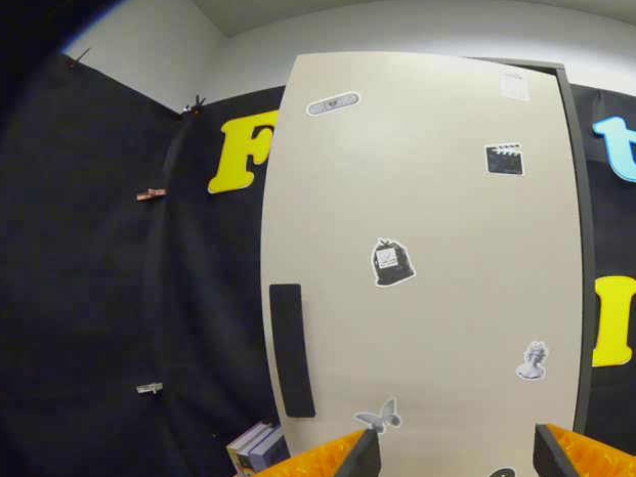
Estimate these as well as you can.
Q: Judging from the image, how far is the tall beige shoe cabinet located at x=419, y=298 from pixel x=494, y=367? Tell me briefly.
A: Roughly 4.0 in in a straight line.
Q: Find the distance between pixel x=201, y=298 and pixel x=200, y=291. Tell me briefly.
A: 0.9 in or so.
Q: What's the camera depth reading for the tall beige shoe cabinet located at x=419, y=298? Tell me briefly.
A: Around 10.2 in.
Q: Of pixel x=371, y=177 and pixel x=200, y=291, which one is farther from the camera? Answer in a sentence.
A: I think pixel x=200, y=291.
Q: What's the depth to pixel x=241, y=409? Answer in a sentence.
A: The camera is 34.1 in from pixel x=241, y=409.
Q: What depth would a depth sensor at the camera report for pixel x=494, y=367? Answer in a sentence.
A: I'd estimate 9.5 in.
Q: Give the depth of pixel x=260, y=110 relative to the camera. Answer in a sentence.
A: Its depth is about 40.1 in.
